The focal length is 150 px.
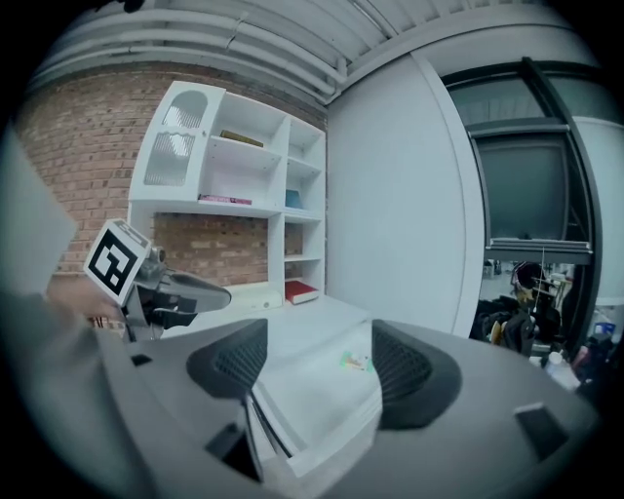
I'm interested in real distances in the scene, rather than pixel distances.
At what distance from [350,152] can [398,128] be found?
1.435 ft

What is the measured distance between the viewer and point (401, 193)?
821 mm

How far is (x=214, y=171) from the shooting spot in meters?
0.712

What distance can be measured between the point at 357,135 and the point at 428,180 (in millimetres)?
731

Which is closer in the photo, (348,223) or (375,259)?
(375,259)

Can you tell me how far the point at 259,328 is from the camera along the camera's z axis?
0.321 ft

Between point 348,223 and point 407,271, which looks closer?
point 407,271

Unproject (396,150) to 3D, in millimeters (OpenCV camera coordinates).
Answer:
(540, -660, 812)

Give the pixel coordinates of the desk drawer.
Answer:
[310, 396]

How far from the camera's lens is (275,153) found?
2.321ft

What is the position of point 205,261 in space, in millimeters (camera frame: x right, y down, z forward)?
(-674, 82, 769)

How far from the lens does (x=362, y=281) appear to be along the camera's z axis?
1060mm

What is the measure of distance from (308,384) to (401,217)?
0.960 m

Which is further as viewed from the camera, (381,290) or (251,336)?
(381,290)

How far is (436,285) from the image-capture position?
674 mm

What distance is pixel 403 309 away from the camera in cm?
81.3

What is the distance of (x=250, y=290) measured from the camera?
2.557 feet

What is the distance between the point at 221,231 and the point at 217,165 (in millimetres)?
408
